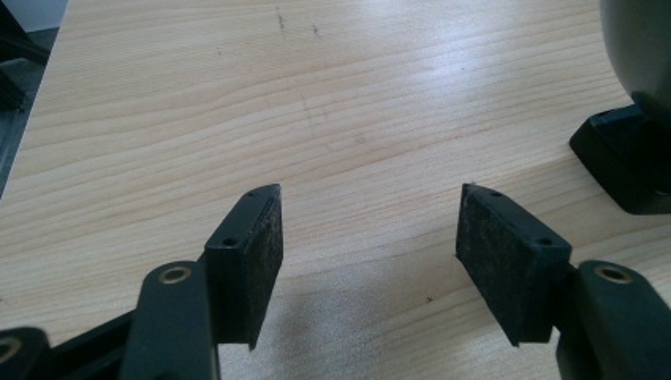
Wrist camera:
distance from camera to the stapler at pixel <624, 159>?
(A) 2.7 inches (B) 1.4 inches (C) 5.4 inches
(C)

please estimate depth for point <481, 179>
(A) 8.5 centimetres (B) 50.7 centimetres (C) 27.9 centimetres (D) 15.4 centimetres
(D)

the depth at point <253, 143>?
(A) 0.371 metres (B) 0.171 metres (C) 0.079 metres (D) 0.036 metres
(B)

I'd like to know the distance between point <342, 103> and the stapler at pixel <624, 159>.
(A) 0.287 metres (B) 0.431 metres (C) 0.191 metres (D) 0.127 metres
(D)

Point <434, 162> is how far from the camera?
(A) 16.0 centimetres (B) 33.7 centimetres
(A)

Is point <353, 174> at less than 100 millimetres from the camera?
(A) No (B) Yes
(A)

